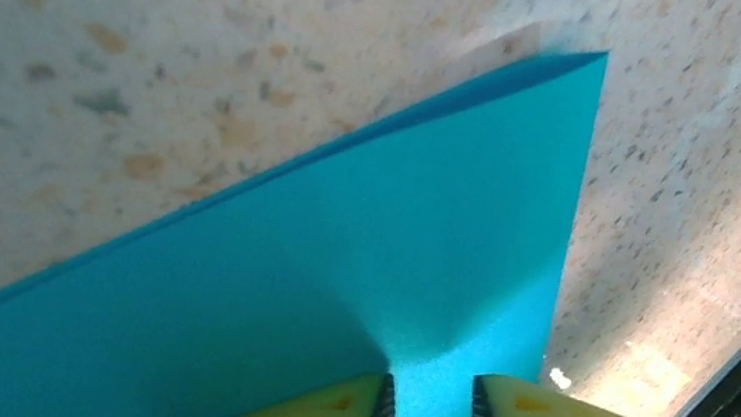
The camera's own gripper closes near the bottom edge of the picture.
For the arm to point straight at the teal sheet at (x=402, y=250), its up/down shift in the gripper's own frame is 33 mm up.
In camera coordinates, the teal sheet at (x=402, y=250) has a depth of 73 mm.
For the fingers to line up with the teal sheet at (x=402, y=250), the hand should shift 4 mm left.
